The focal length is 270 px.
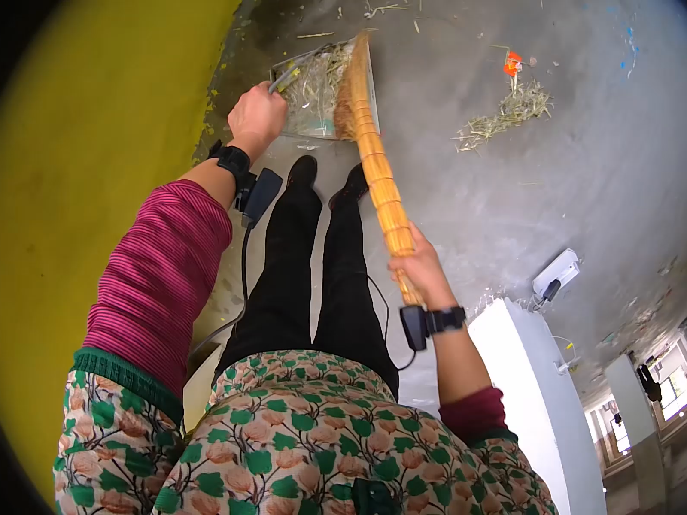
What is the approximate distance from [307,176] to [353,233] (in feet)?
0.841

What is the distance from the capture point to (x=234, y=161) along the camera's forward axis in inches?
9.91

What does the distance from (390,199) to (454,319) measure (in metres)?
0.225

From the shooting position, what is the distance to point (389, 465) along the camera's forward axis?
0.462 ft

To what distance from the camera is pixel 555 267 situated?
1078 mm

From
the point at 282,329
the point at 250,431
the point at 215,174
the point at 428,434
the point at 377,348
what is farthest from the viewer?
the point at 377,348

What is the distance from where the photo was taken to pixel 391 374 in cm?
46.6

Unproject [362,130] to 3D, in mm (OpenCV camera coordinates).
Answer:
(34, -252, 483)

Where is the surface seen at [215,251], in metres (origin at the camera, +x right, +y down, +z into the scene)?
(-0.112, -0.005, 0.212)

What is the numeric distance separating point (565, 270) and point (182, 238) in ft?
5.358

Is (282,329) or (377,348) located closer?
(282,329)

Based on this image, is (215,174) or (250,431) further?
(215,174)

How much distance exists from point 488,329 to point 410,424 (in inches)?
47.63

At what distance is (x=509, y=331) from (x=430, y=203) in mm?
717

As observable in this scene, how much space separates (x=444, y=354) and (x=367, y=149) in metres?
0.383

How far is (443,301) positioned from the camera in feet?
1.171

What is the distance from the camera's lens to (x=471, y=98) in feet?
2.243

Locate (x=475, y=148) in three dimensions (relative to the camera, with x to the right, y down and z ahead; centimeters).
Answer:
(45.9, -39.2, 79.9)

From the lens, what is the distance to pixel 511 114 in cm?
68.6

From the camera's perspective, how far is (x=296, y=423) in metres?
0.163

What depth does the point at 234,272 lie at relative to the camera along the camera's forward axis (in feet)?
3.963

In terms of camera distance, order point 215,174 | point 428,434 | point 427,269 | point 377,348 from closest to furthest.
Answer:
point 428,434
point 215,174
point 427,269
point 377,348
